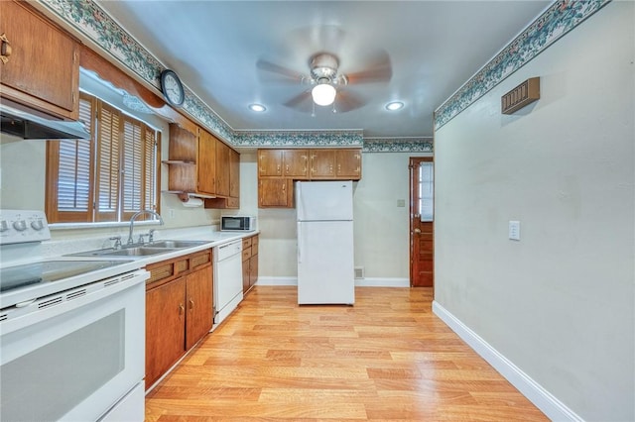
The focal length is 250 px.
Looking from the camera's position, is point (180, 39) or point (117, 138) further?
point (117, 138)

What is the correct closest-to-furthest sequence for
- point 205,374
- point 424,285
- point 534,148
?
point 534,148 → point 205,374 → point 424,285

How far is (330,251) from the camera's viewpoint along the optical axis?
315 centimetres

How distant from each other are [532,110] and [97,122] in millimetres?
2956

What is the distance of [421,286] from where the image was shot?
12.8ft

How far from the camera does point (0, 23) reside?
1.00 m

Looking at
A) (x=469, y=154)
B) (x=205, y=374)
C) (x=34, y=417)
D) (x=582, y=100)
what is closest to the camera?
(x=34, y=417)

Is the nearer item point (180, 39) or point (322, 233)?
point (180, 39)

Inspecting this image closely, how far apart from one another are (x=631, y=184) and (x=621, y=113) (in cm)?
32

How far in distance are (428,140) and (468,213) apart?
207 centimetres

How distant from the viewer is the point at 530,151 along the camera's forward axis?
155 cm

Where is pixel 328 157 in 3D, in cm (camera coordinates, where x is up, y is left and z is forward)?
(79, -17, 363)

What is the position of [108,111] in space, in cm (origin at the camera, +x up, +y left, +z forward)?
(78, 163, 194)

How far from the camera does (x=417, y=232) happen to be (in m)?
3.90

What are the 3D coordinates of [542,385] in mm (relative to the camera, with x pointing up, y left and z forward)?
(-1036, -1330, 1476)

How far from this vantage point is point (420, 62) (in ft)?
6.36

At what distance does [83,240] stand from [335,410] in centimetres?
196

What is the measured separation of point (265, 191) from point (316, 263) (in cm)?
132

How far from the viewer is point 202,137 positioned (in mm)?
2814

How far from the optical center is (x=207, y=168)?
293 centimetres

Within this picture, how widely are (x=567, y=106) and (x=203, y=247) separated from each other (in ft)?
8.57

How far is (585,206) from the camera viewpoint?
4.02 ft

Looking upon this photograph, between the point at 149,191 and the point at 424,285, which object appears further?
the point at 424,285
